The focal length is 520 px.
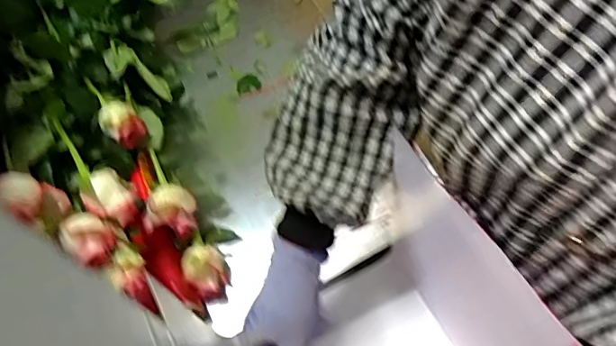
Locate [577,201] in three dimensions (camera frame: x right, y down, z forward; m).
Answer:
(0.118, 0.012, 0.229)

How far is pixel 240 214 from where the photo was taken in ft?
2.088

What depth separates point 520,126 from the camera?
23.4cm

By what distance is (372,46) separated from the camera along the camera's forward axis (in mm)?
373

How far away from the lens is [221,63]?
774mm

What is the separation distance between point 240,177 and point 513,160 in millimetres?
457

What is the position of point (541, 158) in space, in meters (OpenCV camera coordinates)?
(0.102, -0.006, 0.228)

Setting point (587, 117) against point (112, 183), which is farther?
point (112, 183)

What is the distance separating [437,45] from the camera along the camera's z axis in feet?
0.803

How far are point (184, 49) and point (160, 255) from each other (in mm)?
377

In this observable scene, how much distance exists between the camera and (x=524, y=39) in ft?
0.728

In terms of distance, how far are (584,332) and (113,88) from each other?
0.584 meters

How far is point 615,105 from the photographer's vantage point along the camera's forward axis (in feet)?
0.638

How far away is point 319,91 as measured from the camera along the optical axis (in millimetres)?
387

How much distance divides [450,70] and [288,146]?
0.620 feet

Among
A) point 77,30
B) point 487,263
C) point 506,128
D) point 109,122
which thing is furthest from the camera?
point 77,30

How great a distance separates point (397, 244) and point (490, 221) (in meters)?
0.245

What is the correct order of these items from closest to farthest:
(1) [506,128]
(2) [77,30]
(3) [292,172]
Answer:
(1) [506,128] < (3) [292,172] < (2) [77,30]

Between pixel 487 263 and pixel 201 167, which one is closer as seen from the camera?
pixel 487 263

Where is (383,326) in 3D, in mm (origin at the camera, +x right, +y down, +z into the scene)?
(70, 143, 486)

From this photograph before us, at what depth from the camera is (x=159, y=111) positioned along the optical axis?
2.333ft

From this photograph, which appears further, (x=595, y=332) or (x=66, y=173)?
(x=66, y=173)

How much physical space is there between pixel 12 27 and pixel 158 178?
0.262 metres
